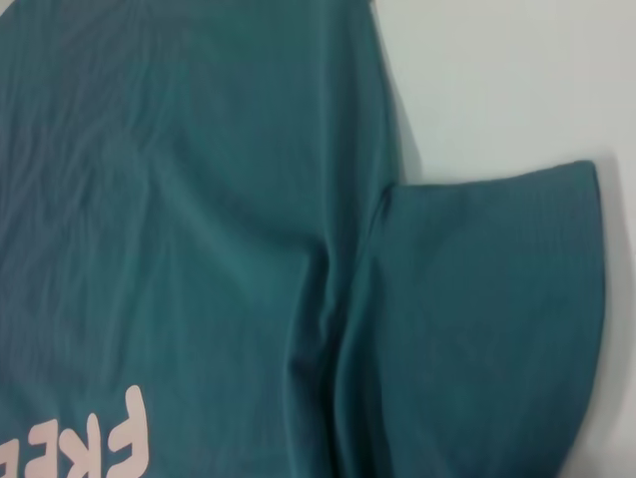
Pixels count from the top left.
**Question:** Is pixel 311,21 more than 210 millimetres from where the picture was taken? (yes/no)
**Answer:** Yes

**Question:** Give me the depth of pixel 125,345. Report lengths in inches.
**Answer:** 13.1 inches.

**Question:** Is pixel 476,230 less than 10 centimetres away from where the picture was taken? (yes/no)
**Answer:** No

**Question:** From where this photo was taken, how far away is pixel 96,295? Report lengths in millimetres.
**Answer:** It's 367 millimetres away.

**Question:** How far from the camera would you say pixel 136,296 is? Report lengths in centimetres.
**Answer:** About 34.3 centimetres.

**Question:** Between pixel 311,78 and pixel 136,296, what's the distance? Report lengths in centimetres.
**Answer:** I'd say 15.4 centimetres.

